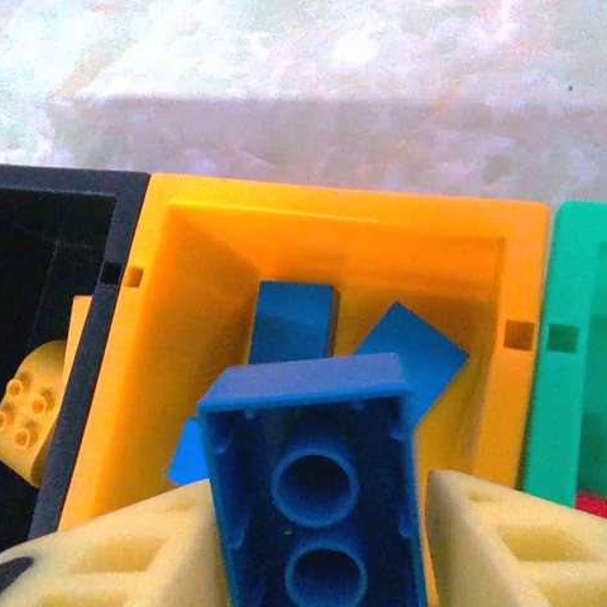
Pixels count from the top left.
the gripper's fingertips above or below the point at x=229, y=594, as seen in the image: above
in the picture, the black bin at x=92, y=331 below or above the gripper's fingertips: above
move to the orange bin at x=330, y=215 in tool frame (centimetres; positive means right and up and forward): (+0.1, +3.7, +6.7)
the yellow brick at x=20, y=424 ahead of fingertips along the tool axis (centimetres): 10.9
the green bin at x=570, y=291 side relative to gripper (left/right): right
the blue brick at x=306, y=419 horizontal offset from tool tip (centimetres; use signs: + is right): -0.4
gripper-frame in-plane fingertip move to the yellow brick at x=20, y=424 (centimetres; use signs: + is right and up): (-13.8, -7.0)
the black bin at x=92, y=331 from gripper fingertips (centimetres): 9.9
